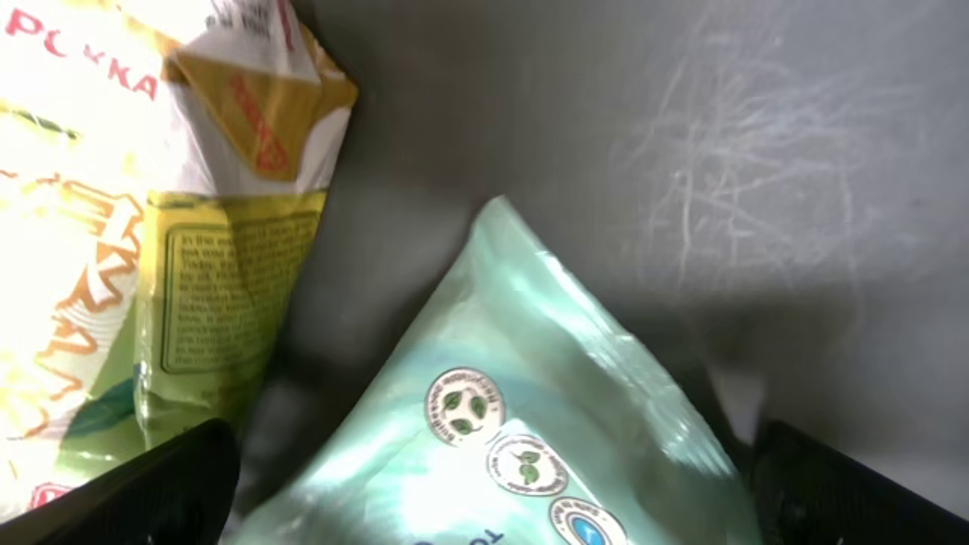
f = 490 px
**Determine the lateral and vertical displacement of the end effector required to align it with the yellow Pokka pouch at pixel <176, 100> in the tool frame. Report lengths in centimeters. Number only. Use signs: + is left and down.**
(4.6, -6.3)

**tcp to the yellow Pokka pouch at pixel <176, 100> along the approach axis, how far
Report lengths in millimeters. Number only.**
6

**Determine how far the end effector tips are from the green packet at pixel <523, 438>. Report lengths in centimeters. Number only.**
0.8

